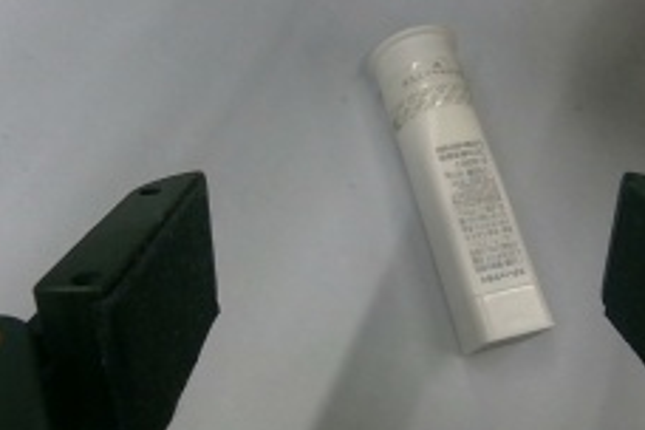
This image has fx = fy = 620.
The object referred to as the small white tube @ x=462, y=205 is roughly 3 inches long.
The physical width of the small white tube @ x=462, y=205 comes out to 1 inch.
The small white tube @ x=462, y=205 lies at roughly 6 inches from the camera.
